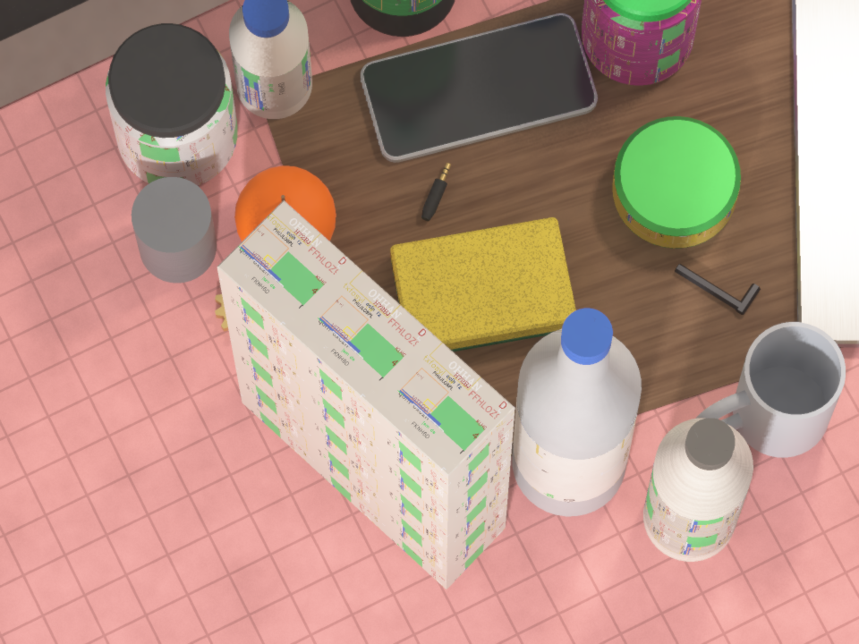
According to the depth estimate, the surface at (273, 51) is 2.44 metres from the camera.
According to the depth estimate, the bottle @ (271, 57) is 2.44 metres from the camera.
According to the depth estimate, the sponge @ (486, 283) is 2.48 metres from the camera.
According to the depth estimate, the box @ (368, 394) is 2.17 metres from the camera.
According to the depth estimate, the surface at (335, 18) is 2.56 metres from the camera.
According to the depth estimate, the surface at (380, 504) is 2.39 metres from the camera.
